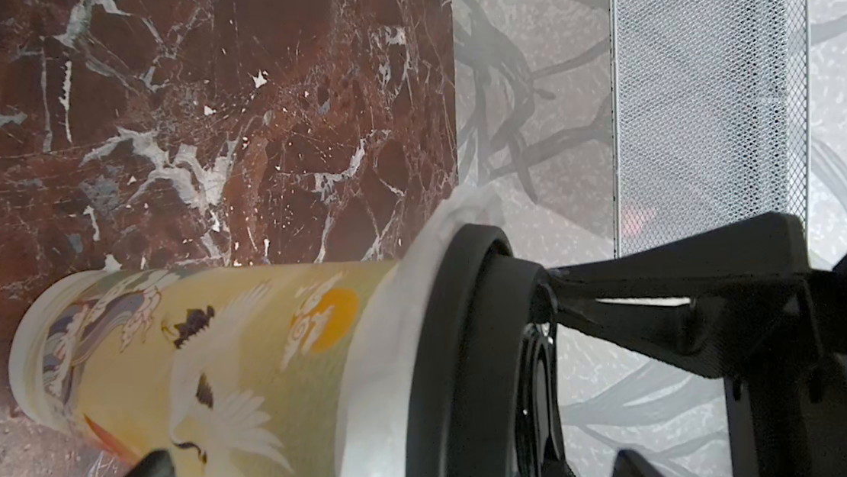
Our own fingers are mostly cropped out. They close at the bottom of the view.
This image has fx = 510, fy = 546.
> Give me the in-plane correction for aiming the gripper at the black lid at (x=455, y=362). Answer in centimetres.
Move the gripper 1.4 cm to the right and 0.3 cm up.
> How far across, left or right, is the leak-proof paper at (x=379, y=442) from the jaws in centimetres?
0.3 cm to the left, approximately.
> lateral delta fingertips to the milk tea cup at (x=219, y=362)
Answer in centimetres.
About 4.9 cm to the left.
